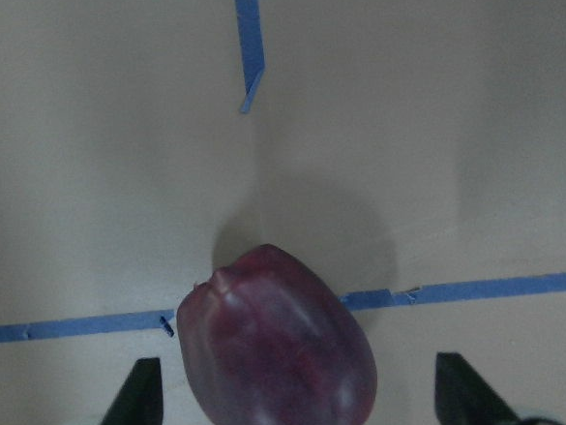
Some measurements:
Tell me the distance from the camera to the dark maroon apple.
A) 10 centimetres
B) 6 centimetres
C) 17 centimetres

C) 17 centimetres

